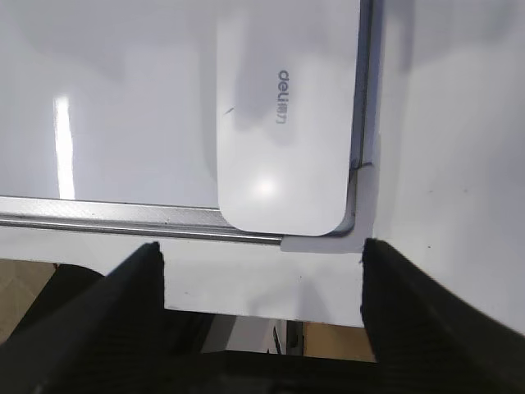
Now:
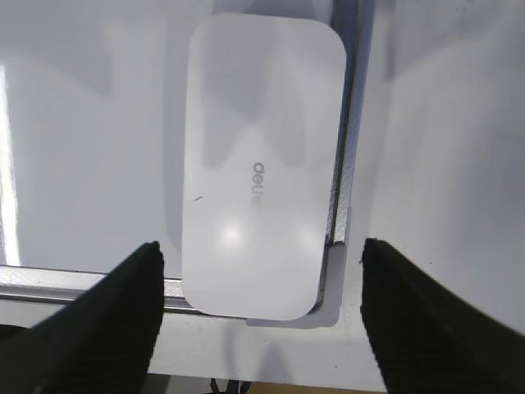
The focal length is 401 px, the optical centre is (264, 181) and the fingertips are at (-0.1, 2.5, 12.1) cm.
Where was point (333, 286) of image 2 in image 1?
[364, 210]
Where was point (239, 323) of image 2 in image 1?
[275, 251]
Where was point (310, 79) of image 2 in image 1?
out of view
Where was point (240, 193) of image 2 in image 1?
[267, 101]
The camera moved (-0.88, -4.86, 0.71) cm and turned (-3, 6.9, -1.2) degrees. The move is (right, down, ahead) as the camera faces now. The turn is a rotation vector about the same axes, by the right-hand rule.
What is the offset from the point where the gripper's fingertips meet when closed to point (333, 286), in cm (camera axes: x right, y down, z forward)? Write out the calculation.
Match in image 1: (364, 210)
Lens distortion: small
Corrected for the turn = (364, 210) rotated by (3, -6.9, 1.2) degrees = (313, 190)
Parallax in y = 190 - 286 = -96 px
Pixels from centre = 190 - 181 = 9 px
Depth = (focal length × move down - pixels from centre × move ahead) / parallax = (401 × (-4.86) - 9 × 0.71) / (-96) = (-1948.86 - 6.39) / (-96) = -1955.25 / (-96) = 20.4 cm
Right of the camera = (x - centre x) × depth / focal length = (333 - 264) × 20.4 / 401 = 3.5 cm
Down from the camera = (y - centre y) × depth / focal length = (286 - 181) × 20.4 / 401 = 5.3 cm
Offset = (right, down, depth) - fingertips = (3.5, 5.3, 20.4) - (-0.1, 2.5, 12.1) = (3.6, 2.8, 8.3) cm
Between the fingers? no
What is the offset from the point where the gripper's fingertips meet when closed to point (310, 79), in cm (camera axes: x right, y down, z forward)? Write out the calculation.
Match in image 1: out of view, so can't triangulate
Estimated depth ≈ 15.5 cm
Right of the camera = (x - centre x) × depth / focal length = (310 - 264) × 15.5 / 401 = 1.8 cm
Down from the camera = (y - centre y) × depth / focal length = (79 - 181) × 15.5 / 401 = -3.9 cm
Offset = (right, down, depth) - fingertips = (1.8, -3.9, 15.5) - (-0.1, 2.5, 12.1) = (1.9, -6.4, 3.4) cm
Between the fingers? no
